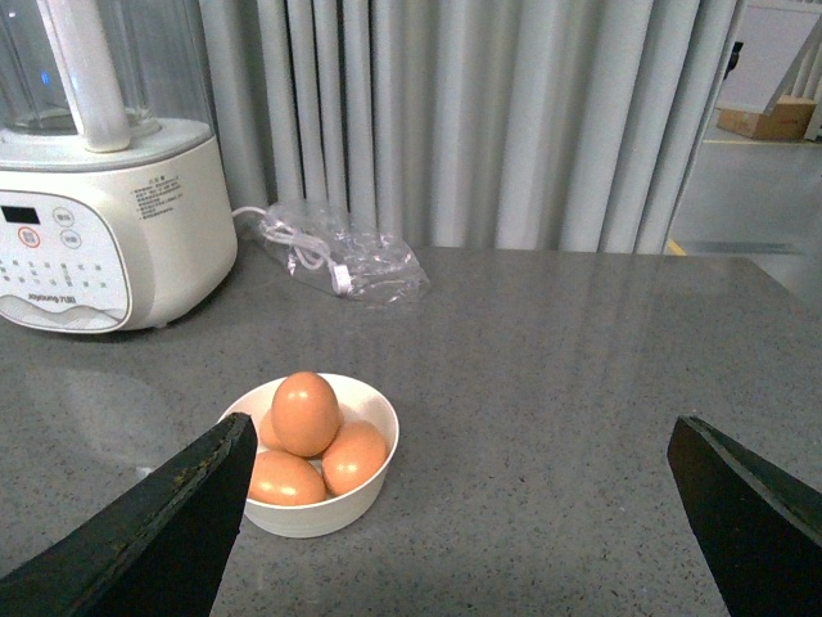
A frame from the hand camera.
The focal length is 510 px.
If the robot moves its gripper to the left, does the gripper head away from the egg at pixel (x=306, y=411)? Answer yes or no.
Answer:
no
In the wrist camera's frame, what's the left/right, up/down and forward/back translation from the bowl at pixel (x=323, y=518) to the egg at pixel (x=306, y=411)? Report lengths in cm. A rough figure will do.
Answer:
left: 1, then up: 6, then forward: 1
